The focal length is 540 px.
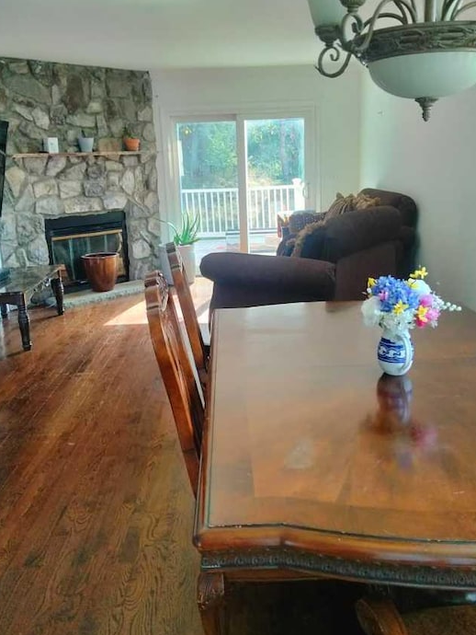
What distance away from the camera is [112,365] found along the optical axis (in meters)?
3.79

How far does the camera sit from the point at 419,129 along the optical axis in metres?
4.14

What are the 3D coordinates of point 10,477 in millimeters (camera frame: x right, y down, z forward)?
(-1019, 713, 2442)

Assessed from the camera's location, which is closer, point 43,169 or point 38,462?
point 38,462

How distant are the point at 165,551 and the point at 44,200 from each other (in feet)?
14.9

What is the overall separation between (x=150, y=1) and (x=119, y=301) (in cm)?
301

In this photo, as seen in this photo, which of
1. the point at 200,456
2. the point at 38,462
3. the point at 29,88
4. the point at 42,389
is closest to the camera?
the point at 200,456

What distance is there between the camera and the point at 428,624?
3.24 ft

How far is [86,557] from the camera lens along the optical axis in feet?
6.29

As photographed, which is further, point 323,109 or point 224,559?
point 323,109

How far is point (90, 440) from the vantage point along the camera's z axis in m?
2.75

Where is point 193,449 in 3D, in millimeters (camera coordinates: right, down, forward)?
(-109, 323, 1333)

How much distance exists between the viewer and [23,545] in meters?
1.99

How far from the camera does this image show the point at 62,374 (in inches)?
145

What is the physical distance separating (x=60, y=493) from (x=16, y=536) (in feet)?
0.93

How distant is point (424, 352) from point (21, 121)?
500 centimetres

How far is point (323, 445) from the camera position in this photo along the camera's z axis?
3.62 ft

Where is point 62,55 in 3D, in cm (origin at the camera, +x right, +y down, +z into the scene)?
(-165, -247, 503)

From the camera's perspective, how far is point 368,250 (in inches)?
148

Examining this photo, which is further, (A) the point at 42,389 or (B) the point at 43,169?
(B) the point at 43,169

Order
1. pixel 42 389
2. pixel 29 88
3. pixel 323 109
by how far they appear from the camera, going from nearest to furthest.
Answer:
pixel 42 389 < pixel 29 88 < pixel 323 109

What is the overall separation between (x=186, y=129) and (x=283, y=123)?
1163mm

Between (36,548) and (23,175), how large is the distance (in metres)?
4.36
